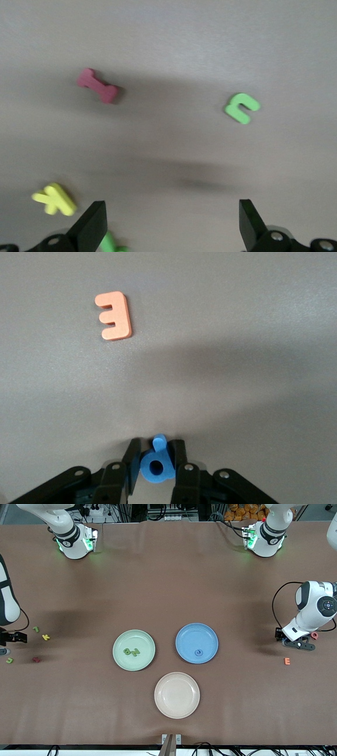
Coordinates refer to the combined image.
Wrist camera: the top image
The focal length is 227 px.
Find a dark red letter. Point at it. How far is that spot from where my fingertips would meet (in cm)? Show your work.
Where the fingertips would meet: pixel (173, 203), depth ≈ 16.4 cm
Dark red letter: pixel (98, 86), depth ≈ 15.6 cm
Forward = object depth − fingertip depth = 15.6 − 16.4 = -0.8 cm
Right of the fingertips ≈ -5.1 cm
Down from the fingertips ≈ -8.4 cm
Total distance = √(forward² + right² + down²) = √((-0.8)² + (-5.1)² + (-8.4)²) = 9.9 cm
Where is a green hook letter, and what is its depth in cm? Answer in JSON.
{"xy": [236, 111], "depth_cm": 16.1}
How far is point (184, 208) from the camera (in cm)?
18.1
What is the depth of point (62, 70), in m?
0.157
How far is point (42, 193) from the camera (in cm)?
17.3
